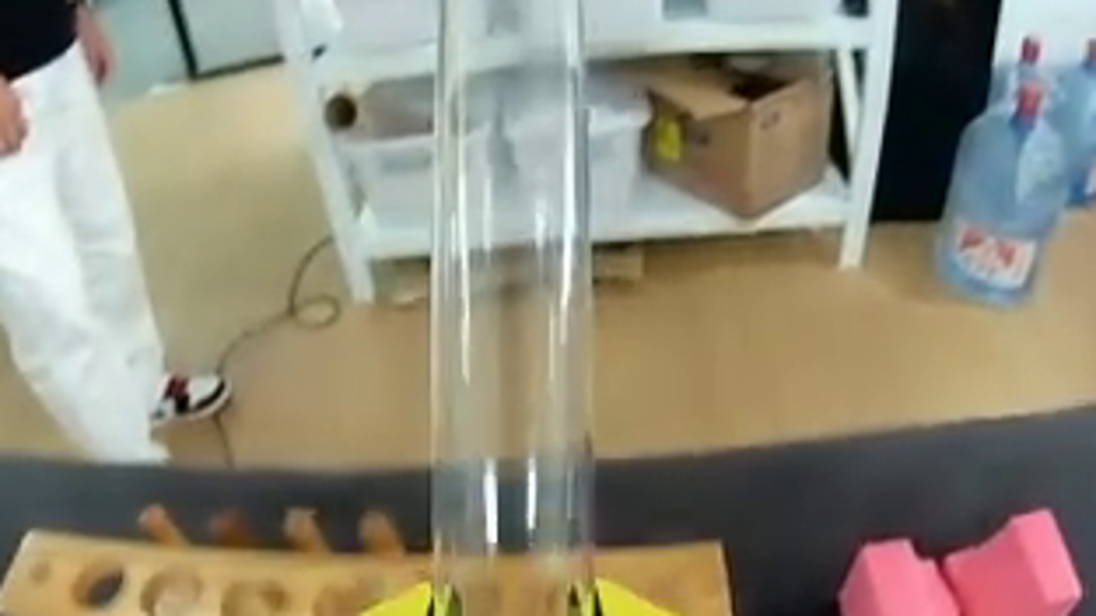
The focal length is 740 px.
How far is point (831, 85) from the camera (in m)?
1.510
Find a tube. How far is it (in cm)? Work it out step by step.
Location: (516, 477)
Edge pixels: (435, 518), (590, 518)
Size in the image = 590 - 435 = 155 px
Actual size ~ 2.2 cm
Depth = focal length * actual size / size in the image = 740 * 2.2 / 155 = 10.5 cm
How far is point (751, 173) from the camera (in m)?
1.427
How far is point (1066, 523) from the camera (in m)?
0.267
